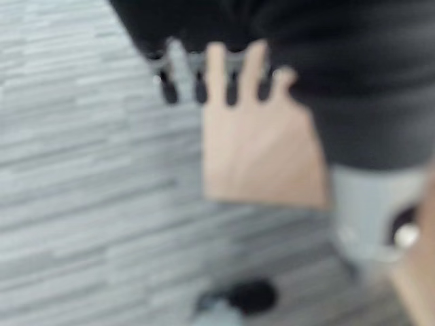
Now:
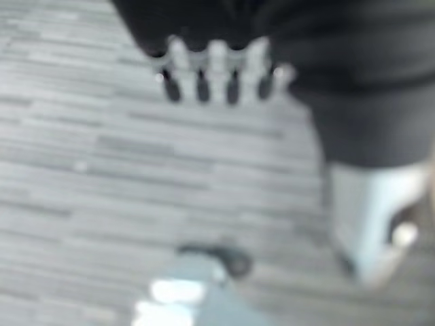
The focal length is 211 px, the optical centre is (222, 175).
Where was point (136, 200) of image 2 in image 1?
out of view
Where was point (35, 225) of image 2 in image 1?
out of view
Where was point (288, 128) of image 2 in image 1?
[181, 174]
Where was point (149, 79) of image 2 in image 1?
[8, 182]
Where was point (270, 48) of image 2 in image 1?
on the gripper
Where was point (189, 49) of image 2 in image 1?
on the gripper
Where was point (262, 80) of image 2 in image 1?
on the gripper
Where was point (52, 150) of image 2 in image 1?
out of view
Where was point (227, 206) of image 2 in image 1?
[133, 296]
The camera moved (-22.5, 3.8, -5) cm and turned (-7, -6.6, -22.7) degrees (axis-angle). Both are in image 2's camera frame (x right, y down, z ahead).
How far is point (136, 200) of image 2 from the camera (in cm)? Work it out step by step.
Match in image 1: out of view, so can't triangulate
Estimated depth ≈ 53.3 cm
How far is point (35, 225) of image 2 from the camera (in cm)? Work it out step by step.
Match in image 1: out of view, so can't triangulate
Estimated depth ≈ 49.8 cm
